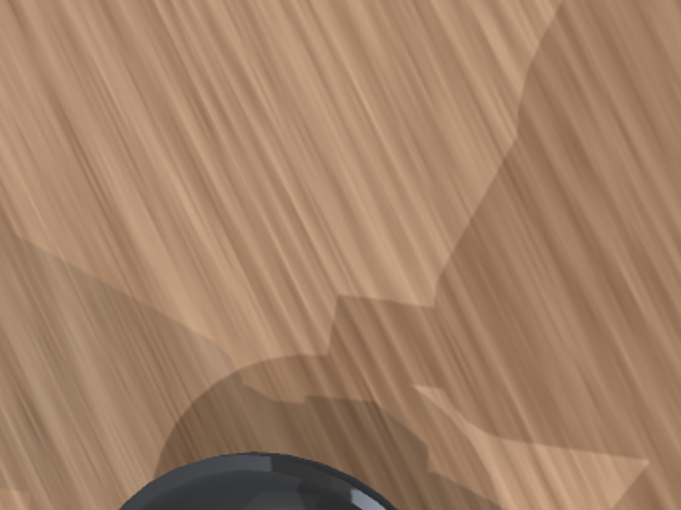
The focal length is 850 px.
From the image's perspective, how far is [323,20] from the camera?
0.600 feet

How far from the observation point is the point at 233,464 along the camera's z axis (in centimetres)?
16.9

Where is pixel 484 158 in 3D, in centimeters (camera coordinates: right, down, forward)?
(3.0, -2.0, 17.6)

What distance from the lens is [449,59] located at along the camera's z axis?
0.176m

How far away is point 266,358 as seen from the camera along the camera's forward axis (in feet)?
0.641

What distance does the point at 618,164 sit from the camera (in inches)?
6.60

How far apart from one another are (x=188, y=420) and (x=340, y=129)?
0.078m

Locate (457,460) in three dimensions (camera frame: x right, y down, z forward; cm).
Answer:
(2.6, 4.5, 18.4)

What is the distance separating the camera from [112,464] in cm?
21.0

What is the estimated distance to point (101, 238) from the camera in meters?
0.205

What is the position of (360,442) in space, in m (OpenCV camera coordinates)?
(0.005, 0.042, 0.191)

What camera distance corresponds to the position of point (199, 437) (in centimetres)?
20.3

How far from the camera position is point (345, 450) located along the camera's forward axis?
7.56 inches
